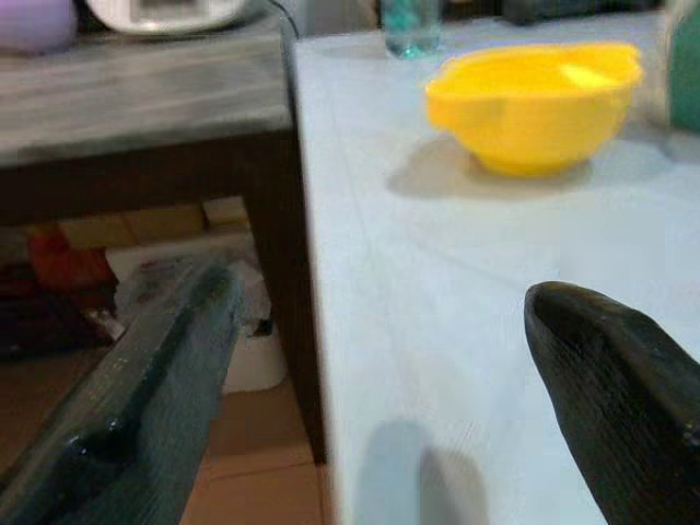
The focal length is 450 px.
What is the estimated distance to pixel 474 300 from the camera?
7.42 inches

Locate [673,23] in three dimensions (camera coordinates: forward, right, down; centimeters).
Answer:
(28.8, 20.7, -15.4)

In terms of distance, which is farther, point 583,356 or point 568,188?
point 568,188

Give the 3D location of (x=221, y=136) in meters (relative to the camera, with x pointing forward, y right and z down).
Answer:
(0.421, -0.126, -0.118)

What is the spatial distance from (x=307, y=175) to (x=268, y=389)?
83.2 centimetres

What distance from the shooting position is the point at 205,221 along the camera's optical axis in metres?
1.04

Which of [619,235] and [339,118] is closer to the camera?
[619,235]

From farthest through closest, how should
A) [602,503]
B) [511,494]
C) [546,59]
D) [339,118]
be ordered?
[339,118] → [546,59] → [511,494] → [602,503]

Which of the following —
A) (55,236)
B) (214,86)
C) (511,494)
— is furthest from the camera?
(55,236)

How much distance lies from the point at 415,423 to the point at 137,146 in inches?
15.15

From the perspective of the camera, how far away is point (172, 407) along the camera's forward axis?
6.7 centimetres

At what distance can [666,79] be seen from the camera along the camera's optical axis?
0.30m

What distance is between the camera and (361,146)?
33.4 centimetres

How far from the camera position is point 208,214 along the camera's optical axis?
3.433ft

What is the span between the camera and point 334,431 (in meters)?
0.15

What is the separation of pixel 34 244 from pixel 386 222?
1.11 meters

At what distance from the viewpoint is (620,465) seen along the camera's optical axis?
0.07 meters

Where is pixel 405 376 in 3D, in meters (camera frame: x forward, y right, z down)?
(0.160, 0.018, 0.042)

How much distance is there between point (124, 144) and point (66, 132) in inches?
2.33

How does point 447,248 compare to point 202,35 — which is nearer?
point 447,248

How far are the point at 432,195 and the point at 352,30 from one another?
926 mm

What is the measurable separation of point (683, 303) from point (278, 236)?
0.41 metres

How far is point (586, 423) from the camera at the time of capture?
0.08 m
